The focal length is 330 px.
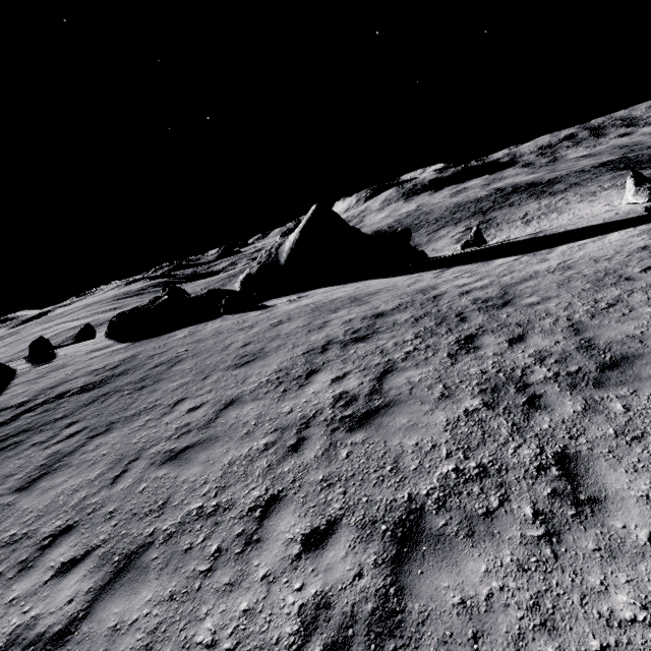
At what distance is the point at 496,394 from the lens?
226 inches

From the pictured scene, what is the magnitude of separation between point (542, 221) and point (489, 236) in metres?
5.91

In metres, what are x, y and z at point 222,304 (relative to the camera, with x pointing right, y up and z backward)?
(-6.94, 1.40, -21.88)

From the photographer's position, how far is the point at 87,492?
677 cm

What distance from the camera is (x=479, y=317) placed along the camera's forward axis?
890cm

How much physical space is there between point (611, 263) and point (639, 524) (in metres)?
9.07

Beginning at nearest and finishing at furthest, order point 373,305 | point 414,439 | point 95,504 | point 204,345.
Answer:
point 414,439
point 95,504
point 373,305
point 204,345

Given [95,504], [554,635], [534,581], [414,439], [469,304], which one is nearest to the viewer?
[554,635]

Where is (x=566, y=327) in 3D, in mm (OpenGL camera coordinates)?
(5248, -33, -7102)

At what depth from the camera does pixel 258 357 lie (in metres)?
11.1

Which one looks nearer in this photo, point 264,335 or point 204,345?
point 264,335

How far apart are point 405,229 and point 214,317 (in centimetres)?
2919

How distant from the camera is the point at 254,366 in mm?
10414

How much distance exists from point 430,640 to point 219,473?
426cm

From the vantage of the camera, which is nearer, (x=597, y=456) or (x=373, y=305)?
(x=597, y=456)

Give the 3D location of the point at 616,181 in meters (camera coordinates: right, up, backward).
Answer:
(42.75, 21.11, -47.75)

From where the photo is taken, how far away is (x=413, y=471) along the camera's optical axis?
476 cm

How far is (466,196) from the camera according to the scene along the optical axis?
77.9m

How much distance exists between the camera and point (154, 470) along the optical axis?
22.3 feet

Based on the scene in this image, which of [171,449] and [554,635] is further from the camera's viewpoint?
[171,449]

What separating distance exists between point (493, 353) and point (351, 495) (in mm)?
4391

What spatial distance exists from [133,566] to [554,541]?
18.0ft

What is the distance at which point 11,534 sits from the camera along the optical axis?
20.6 feet
